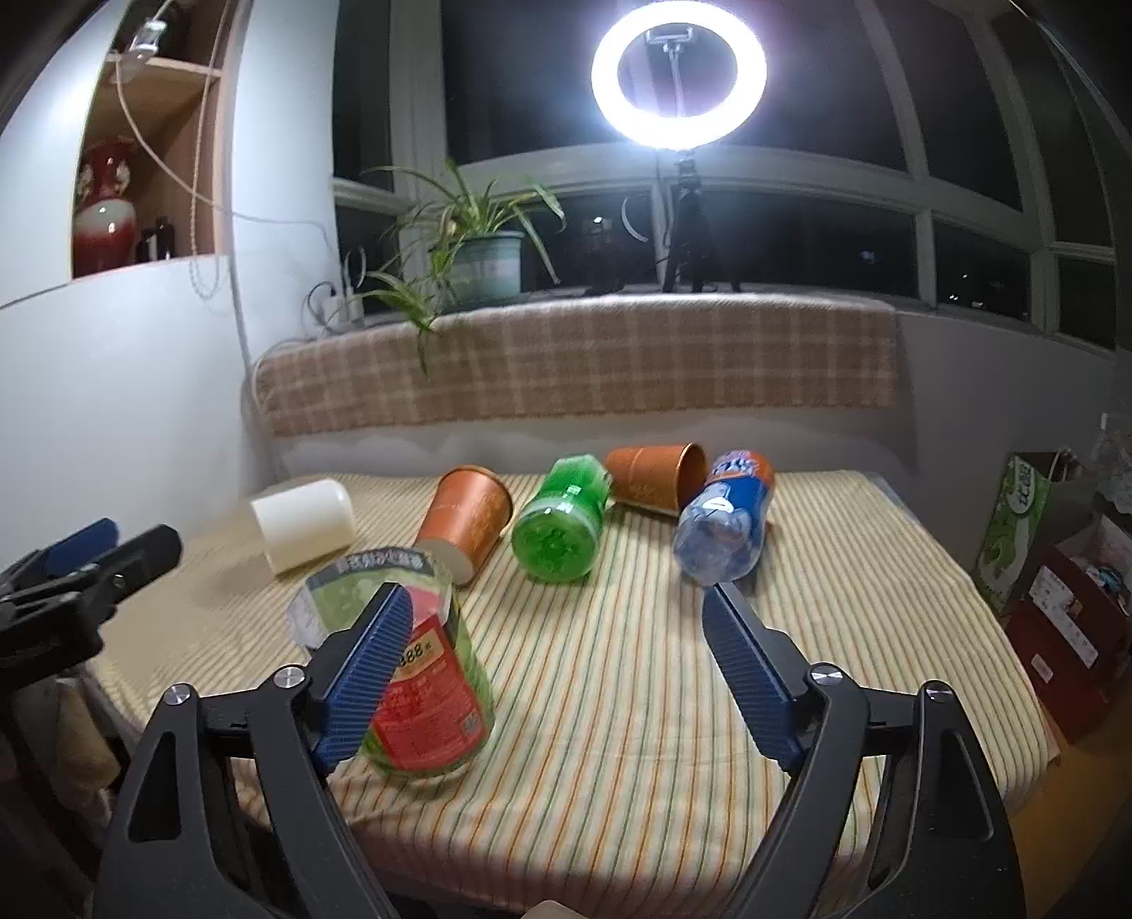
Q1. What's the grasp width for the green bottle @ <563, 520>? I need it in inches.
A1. Something like 2.4 inches.

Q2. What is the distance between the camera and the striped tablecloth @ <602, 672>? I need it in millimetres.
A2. Close to 239 millimetres.

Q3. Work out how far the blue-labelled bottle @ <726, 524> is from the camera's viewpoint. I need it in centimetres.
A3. 26.8 centimetres from the camera.

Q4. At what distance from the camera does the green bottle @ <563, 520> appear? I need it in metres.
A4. It's 0.302 metres away.

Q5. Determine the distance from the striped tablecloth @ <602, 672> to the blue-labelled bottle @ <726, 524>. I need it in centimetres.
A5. Somewhere around 12.3 centimetres.

